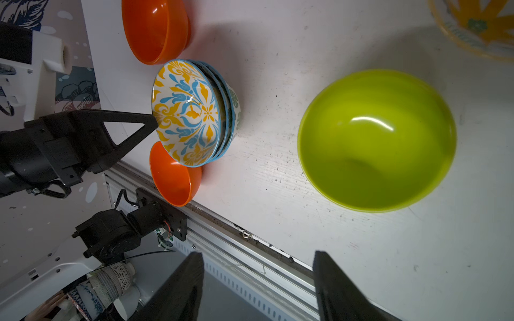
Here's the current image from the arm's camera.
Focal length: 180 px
How far forward along the gripper's axis does the yellow-floral bowl near [186, 106] sit relative to the gripper's fingertips?
A. 31.1 centimeters B. 19.7 centimeters

B.

Estimate the distance between the camera and the lime green bowl near [377, 135].
A. 18.0 centimeters B. 26.8 centimeters

A.

Report the horizontal and vertical correction that brings the gripper in line with the yellow-floral bowl near [186, 106].
A. left 10.3 centimeters; up 3.6 centimeters B. right 10.3 centimeters; down 3.6 centimeters C. left 10.3 centimeters; down 3.6 centimeters D. right 10.3 centimeters; up 3.6 centimeters

A.

Looking through the gripper camera, what's the vertical distance between the gripper's aim line and the lime green bowl near [377, 135]?
A. down 2.7 centimeters B. up 2.7 centimeters

B.

Moving forward 10 centimeters along where it's aimed, does the hand stay short of the orange bowl near [177, 179]?
A. No B. Yes

B.

Is the lime green bowl near [377, 135] leftward or rightward of the gripper?
A. right B. left

A.

